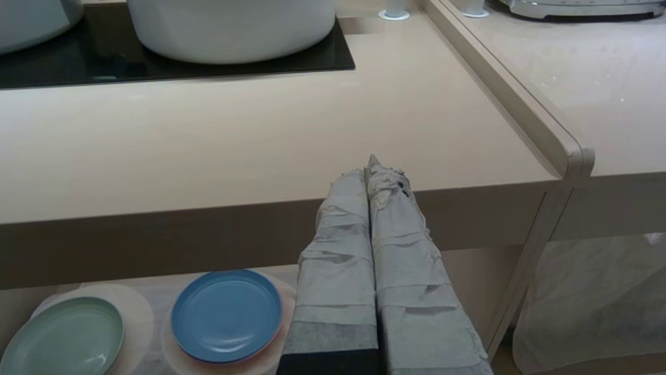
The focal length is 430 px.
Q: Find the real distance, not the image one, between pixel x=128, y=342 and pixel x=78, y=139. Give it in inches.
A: Approx. 16.0 inches
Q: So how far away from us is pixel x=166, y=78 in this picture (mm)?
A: Approx. 584 millimeters
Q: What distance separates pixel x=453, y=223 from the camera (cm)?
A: Approx. 43.1 centimeters
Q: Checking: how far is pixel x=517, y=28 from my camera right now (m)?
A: Approx. 0.732 meters
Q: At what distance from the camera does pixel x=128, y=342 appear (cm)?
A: Approx. 71.9 centimeters
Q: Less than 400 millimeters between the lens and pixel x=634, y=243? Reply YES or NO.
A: NO
